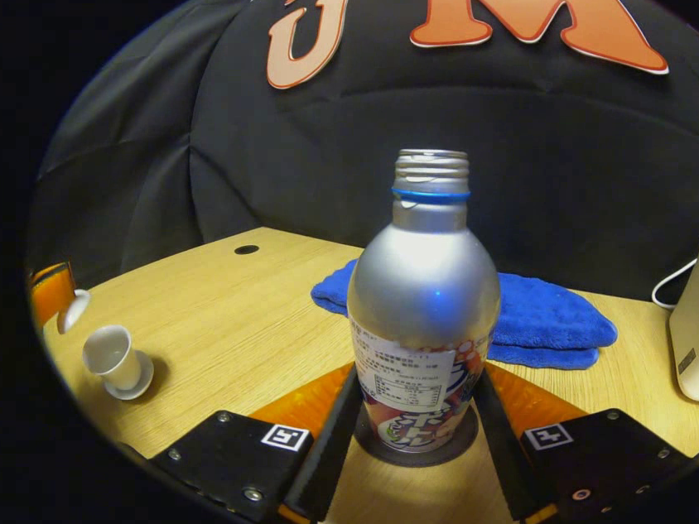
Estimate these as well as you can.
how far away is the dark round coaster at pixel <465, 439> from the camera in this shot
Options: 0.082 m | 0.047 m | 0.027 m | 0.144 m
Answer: 0.144 m
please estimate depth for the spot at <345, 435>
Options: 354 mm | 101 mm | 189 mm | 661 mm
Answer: 101 mm
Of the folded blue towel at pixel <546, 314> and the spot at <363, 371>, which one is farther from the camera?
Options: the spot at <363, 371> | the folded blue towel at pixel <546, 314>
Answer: the folded blue towel at pixel <546, 314>
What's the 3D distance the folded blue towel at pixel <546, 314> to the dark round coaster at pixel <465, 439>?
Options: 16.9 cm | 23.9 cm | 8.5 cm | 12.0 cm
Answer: 16.9 cm
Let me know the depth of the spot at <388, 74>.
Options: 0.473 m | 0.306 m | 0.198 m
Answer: 0.306 m
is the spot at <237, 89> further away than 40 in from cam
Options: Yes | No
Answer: No
